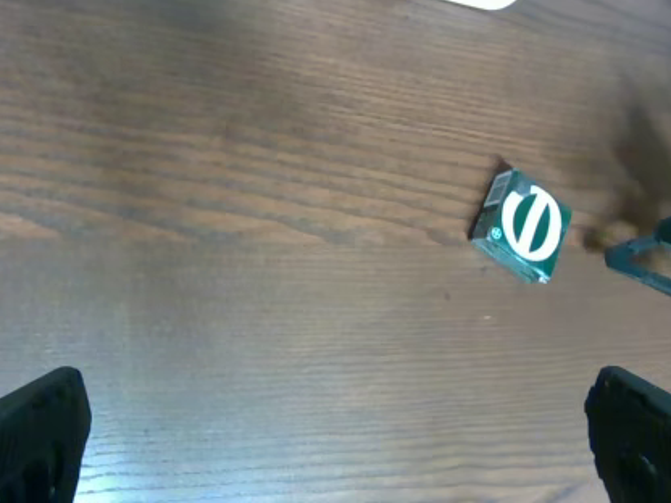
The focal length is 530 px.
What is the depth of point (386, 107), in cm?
39.0
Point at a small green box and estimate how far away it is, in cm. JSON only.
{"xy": [520, 228], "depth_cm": 37.4}
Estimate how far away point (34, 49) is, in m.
0.313
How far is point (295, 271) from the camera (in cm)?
34.6
